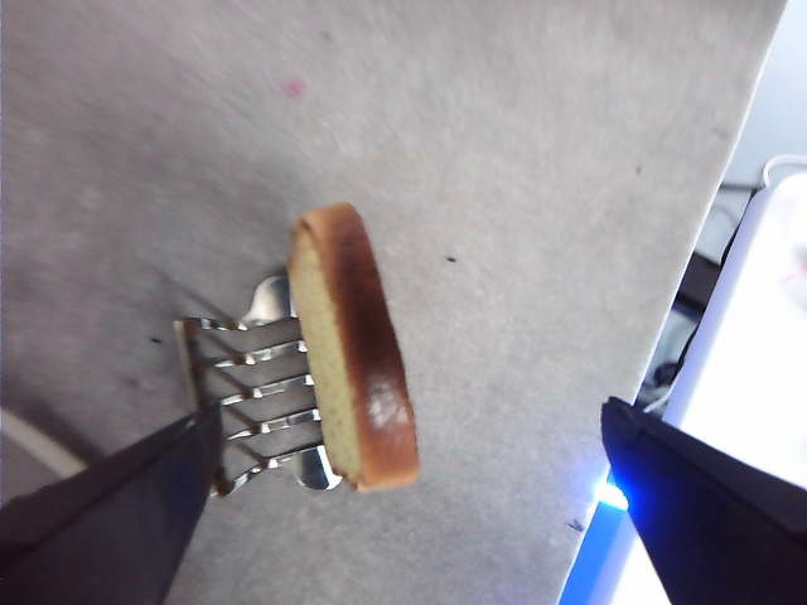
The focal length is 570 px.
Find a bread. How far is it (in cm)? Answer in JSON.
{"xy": [354, 356], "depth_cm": 17.4}
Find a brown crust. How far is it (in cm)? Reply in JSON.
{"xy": [382, 409], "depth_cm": 17.6}
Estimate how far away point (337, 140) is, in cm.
32.5
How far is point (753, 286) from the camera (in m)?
0.341
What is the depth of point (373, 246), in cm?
32.1
